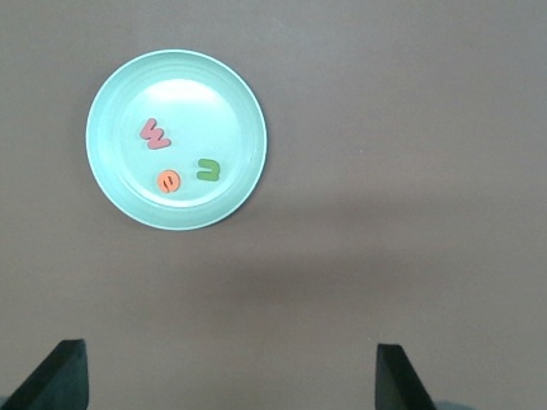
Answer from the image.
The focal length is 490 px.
Prompt: Quick one: depth of point column 495, row 122?
Response: Close to 21.7 in.

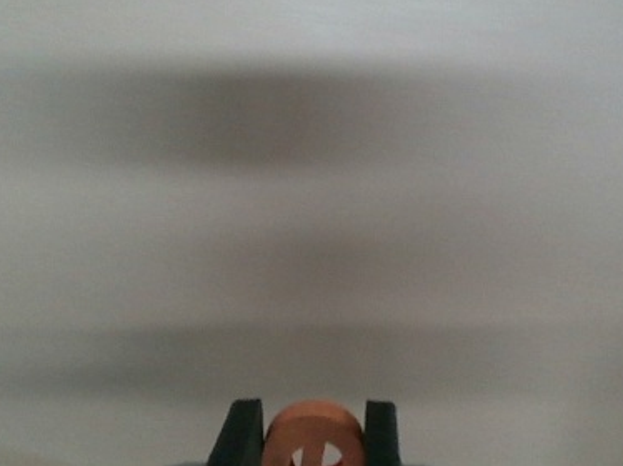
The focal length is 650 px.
Prompt: Quick one: depth of point column 227, row 247?
Response: Close to 8.2 in.

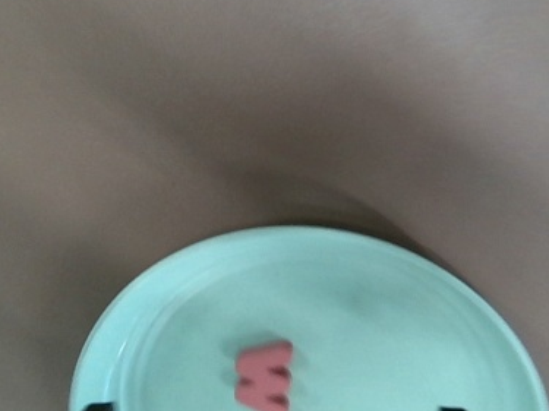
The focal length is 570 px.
Prompt: Quick one: depth of point column 393, row 117?
Response: Close to 8.4 in.

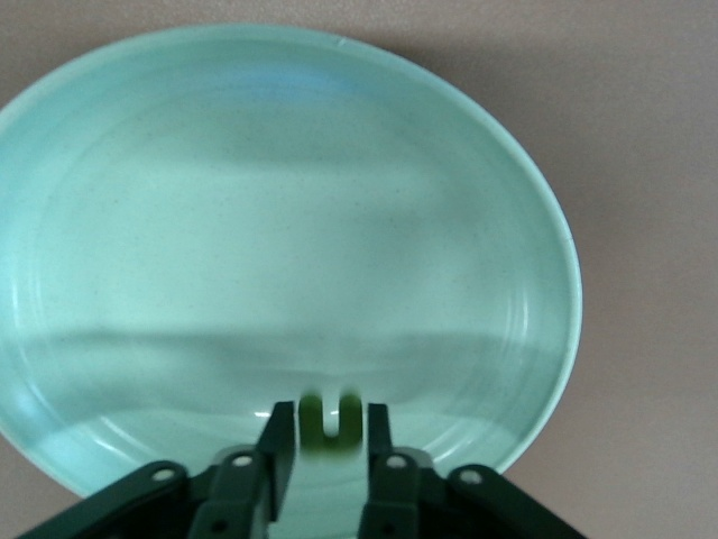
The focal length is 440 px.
Prompt: Quick one: depth of point column 296, row 446?
Response: Close to 6.8 in.

